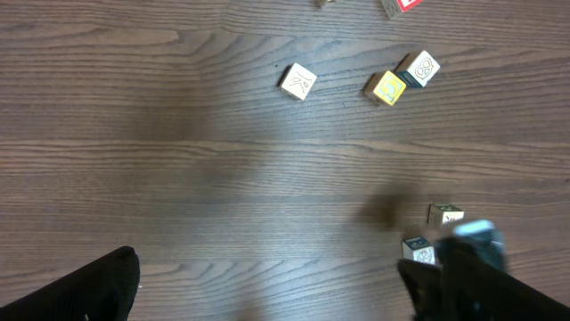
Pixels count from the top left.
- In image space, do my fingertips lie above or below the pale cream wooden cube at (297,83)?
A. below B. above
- A
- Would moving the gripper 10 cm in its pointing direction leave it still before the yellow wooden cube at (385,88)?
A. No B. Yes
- B
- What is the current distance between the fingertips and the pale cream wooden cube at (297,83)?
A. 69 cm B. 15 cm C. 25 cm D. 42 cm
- C
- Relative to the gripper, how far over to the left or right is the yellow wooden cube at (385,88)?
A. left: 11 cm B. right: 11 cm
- B
